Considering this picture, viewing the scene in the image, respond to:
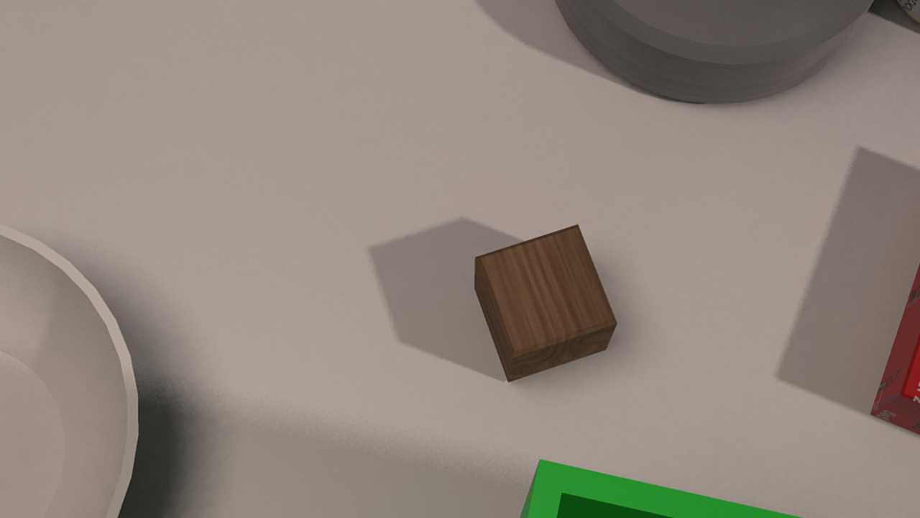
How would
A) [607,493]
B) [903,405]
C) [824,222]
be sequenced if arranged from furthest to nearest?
[824,222]
[903,405]
[607,493]

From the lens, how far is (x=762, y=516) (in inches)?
7.47

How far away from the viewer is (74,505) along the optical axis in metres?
0.348

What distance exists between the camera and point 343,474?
0.362 metres

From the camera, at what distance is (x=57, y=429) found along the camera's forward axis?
0.362m

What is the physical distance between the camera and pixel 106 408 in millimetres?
349

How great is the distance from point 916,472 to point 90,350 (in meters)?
0.248

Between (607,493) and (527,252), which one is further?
(527,252)

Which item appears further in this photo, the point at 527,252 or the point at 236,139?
the point at 236,139

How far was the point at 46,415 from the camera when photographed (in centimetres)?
36.4

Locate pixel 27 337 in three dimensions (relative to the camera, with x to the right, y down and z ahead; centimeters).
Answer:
(-13.1, 2.4, 36.7)

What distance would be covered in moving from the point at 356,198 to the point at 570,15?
9.3 cm

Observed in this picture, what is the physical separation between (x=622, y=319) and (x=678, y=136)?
6.6 centimetres

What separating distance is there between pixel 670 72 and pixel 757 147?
0.040 m

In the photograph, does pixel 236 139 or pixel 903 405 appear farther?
pixel 236 139

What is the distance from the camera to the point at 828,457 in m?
0.363

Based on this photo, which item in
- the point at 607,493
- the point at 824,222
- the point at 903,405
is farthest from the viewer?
the point at 824,222

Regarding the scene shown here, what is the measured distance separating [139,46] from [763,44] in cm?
20.6

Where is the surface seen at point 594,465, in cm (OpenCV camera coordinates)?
(4.0, 6.2, 36.2)

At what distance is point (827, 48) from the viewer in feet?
1.255

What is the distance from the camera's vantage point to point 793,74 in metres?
0.388

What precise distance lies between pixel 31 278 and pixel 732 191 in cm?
21.9

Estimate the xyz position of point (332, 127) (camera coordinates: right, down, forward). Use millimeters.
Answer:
(-42, -43, 399)
